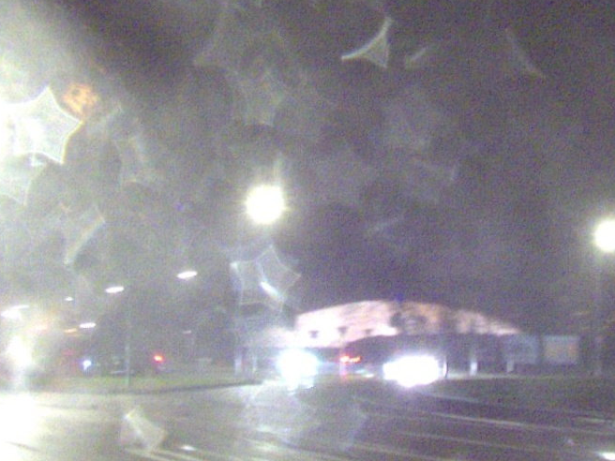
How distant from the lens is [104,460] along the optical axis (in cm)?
1202

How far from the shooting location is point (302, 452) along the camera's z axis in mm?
12643

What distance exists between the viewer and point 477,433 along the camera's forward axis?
50.2ft

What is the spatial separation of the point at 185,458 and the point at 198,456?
12.9 inches

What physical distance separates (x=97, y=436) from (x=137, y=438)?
1.07 meters

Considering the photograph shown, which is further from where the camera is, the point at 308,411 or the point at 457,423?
the point at 308,411

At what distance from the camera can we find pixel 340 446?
13.4 metres

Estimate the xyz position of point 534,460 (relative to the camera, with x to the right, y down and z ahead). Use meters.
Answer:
(2.84, 2.79, 11.41)

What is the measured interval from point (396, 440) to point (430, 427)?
2298mm

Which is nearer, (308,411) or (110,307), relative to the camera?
(308,411)

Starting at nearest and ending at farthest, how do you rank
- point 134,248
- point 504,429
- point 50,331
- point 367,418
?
1. point 504,429
2. point 367,418
3. point 134,248
4. point 50,331

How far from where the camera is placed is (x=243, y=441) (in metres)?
14.2

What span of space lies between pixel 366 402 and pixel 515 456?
12304 mm

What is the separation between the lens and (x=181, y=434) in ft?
51.8

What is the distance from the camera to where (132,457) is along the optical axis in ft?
40.1

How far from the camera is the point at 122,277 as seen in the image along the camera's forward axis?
30.1 meters

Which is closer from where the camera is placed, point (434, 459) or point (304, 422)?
point (434, 459)

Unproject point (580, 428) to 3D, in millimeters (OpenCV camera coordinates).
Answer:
(4625, 3265, 15489)

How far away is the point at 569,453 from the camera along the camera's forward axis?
1238 centimetres

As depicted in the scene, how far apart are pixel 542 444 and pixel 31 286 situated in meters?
44.5

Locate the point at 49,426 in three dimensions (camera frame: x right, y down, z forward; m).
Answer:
(-5.04, 3.73, 18.12)

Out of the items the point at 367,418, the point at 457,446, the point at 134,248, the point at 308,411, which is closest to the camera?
the point at 457,446

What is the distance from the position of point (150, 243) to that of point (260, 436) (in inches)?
626
